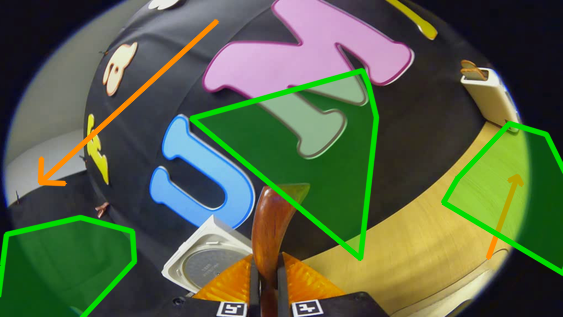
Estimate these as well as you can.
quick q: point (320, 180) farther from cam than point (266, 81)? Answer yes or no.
Yes
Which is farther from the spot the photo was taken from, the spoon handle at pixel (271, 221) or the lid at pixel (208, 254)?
The lid
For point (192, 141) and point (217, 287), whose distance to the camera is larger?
Point (192, 141)
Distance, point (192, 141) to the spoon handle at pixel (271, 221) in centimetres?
32.2 centimetres
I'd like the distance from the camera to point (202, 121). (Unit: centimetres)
33.2 centimetres
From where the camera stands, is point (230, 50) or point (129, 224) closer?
Point (230, 50)
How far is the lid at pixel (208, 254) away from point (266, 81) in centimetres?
36.9 centimetres
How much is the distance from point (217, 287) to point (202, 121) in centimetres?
33.8 centimetres
